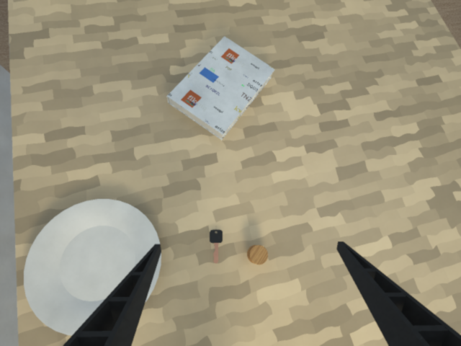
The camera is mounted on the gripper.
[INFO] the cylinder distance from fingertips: 28.6 cm.
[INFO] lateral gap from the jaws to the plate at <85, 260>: 23.4 cm left.
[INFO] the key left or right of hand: Left.
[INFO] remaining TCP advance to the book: 40.1 cm.
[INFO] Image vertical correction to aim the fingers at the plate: Down.
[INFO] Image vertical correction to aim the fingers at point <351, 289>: Down.
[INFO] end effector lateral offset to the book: 2.4 cm left.
